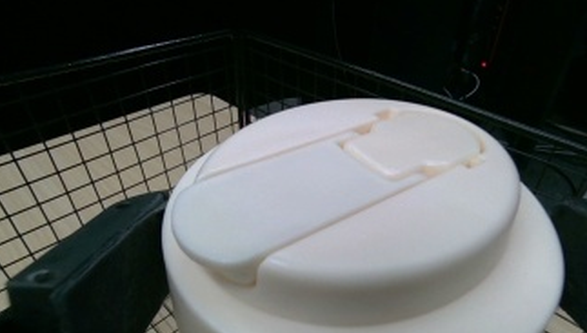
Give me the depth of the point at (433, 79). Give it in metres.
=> It's roughly 1.456 m from the lens.
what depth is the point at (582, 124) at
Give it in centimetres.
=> Roughly 168.2 cm from the viewpoint.
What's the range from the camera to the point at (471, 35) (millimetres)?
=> 1693 mm.
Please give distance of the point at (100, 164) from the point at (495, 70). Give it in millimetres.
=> About 1741 mm.
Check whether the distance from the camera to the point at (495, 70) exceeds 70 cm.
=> Yes
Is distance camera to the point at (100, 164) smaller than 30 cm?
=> No
